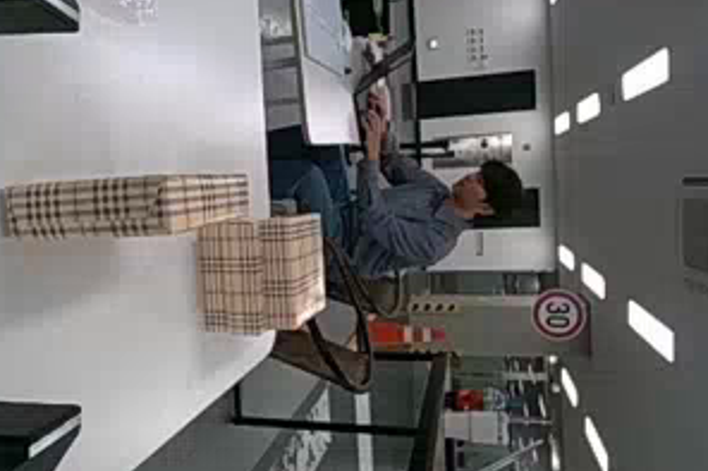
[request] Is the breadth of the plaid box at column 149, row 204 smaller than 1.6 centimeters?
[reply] no
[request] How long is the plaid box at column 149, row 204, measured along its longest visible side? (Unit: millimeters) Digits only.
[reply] 138
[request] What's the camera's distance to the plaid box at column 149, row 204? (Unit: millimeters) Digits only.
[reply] 259
